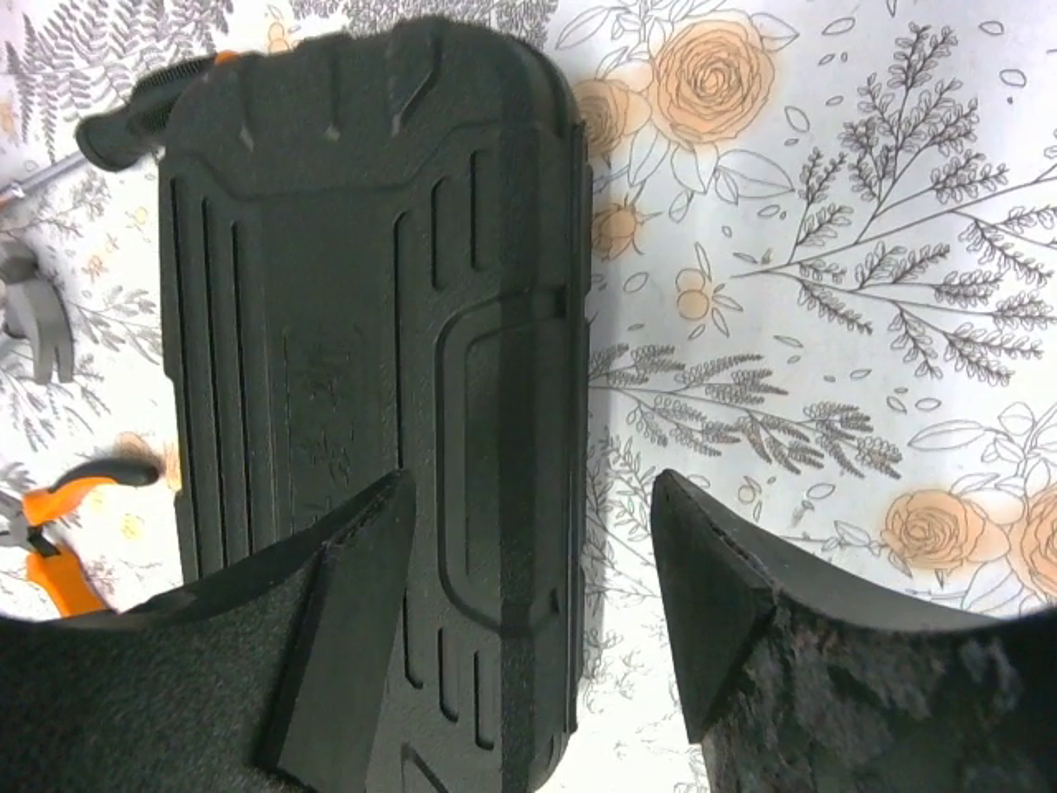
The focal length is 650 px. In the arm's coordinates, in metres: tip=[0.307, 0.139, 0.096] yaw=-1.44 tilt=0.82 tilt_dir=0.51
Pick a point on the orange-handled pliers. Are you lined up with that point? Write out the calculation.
Orange-handled pliers: at (53, 565)
Where the gripper would land if lowered straight down: (628, 426)
Offset right in the picture ≈ -0.314 m
Offset up in the picture ≈ -0.093 m
Picture right, in the arm's axes = (cos(yaw), sin(yaw)) = (cos(-1.44), sin(-1.44)) = (0.130, -0.991)
Picture up, in the arm's axes = (-sin(yaw), cos(yaw)) = (0.991, 0.130)
Move = offset right * picture right + offset up * picture up = -0.314 * (0.130, -0.991) + (-0.093) * (0.991, 0.130) = (-0.133, 0.299) m
Goal = tip + move = (0.307, 0.139) + (-0.133, 0.299) = (0.174, 0.438) m
Length of the move = sqrt((-0.133)^2 + 0.299^2) = 0.327 m
Lined up (within 0.02 m)? 0.327 >= 0.02, so no
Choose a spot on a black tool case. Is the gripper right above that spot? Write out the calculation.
Black tool case: at (375, 199)
Where the gripper would land if lowered straight down: (628, 426)
Offset right in the picture ≈ -0.058 m
Offset up in the picture ≈ 0.072 m
Picture right, in the arm's axes = (cos(yaw), sin(yaw)) = (cos(-1.44), sin(-1.44)) = (0.130, -0.991)
Picture up, in the arm's axes = (-sin(yaw), cos(yaw)) = (0.991, 0.130)
Move = offset right * picture right + offset up * picture up = -0.058 * (0.130, -0.991) + 0.072 * (0.991, 0.130) = (0.064, 0.067) m
Goal = tip + move = (0.307, 0.139) + (0.064, 0.067) = (0.371, 0.206) m
Length of the move = sqrt(0.064^2 + 0.067^2) = 0.093 m
Lined up (within 0.02 m)? 0.093 >= 0.02, so no
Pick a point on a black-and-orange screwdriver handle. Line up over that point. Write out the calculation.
Black-and-orange screwdriver handle: at (116, 139)
Where the gripper would land if lowered straight down: (628, 426)
Offset right in the picture ≈ -0.222 m
Offset up in the picture ≈ 0.118 m
Picture right, in the arm's axes = (cos(yaw), sin(yaw)) = (cos(-1.44), sin(-1.44)) = (0.130, -0.991)
Picture up, in the arm's axes = (-sin(yaw), cos(yaw)) = (0.991, 0.130)
Move = offset right * picture right + offset up * picture up = -0.222 * (0.130, -0.991) + 0.118 * (0.991, 0.130) = (0.088, 0.235) m
Goal = tip + move = (0.307, 0.139) + (0.088, 0.235) = (0.395, 0.374) m
Length of the move = sqrt(0.088^2 + 0.235^2) = 0.251 m
Already lined up (within 0.02 m)? 0.251 >= 0.02, so no
